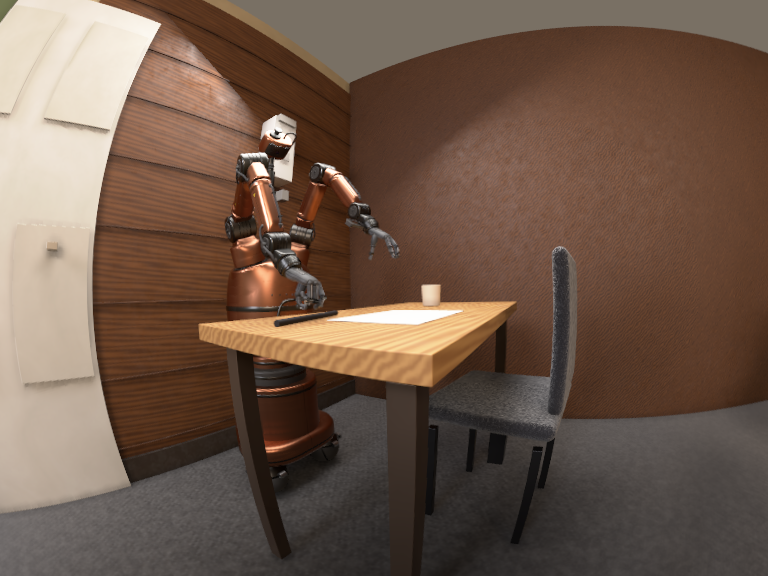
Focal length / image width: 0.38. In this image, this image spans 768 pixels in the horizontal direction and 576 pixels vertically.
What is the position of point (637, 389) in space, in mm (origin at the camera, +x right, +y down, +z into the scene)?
(1605, 643, 1279)

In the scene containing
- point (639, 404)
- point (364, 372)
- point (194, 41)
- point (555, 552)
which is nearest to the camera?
point (364, 372)

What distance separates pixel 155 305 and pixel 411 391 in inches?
50.25

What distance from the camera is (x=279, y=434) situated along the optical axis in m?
1.044

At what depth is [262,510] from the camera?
62.7 cm

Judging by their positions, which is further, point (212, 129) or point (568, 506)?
point (212, 129)

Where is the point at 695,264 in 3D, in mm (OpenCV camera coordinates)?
(1948, -147, 1073)

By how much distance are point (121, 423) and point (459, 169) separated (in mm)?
2475

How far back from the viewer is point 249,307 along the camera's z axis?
1.035m

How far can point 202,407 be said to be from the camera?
4.006ft

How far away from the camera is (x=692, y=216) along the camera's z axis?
1065 millimetres

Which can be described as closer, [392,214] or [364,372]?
[364,372]

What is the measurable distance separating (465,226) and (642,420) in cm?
180.5

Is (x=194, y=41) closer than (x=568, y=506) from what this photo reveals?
No

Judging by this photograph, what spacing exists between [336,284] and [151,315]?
1.387m

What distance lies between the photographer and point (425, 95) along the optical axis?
6.596 ft

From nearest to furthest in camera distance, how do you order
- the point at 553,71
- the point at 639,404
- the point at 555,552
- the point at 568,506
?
1. the point at 555,552
2. the point at 568,506
3. the point at 639,404
4. the point at 553,71

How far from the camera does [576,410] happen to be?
1.491m

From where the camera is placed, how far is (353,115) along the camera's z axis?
7.792 ft

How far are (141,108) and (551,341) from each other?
2.639m

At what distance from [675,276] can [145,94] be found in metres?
3.128

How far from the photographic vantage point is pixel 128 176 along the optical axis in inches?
35.36

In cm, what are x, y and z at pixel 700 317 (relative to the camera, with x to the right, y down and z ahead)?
(199.1, 18.6, 105.0)
